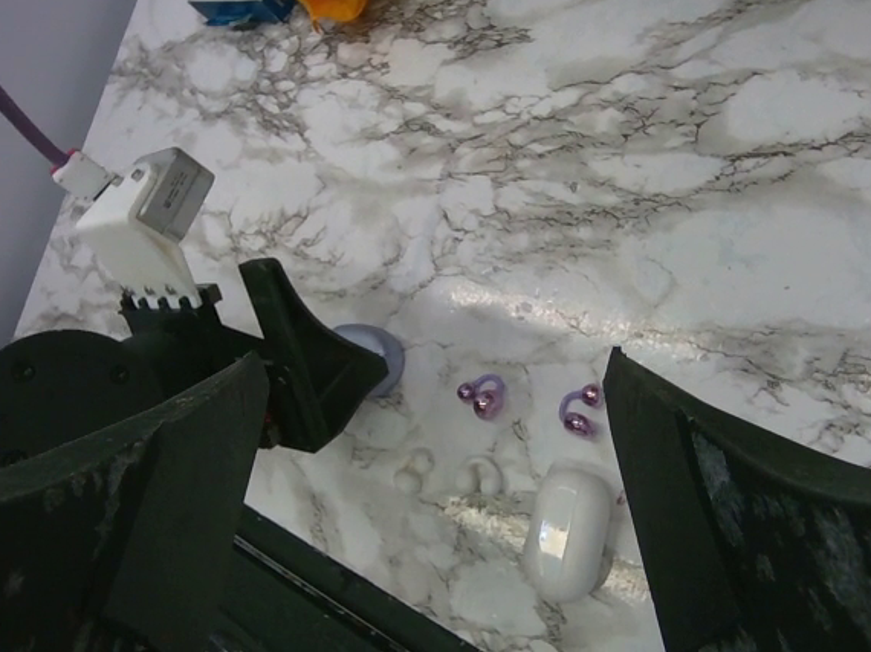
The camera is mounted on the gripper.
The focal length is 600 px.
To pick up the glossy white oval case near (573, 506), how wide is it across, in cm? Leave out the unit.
3.9
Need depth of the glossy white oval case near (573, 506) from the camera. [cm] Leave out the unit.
30.5
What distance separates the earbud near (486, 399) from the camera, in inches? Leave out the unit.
14.0
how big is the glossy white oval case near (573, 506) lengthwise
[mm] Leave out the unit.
66
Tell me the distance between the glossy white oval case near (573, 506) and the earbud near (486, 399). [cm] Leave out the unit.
8.0
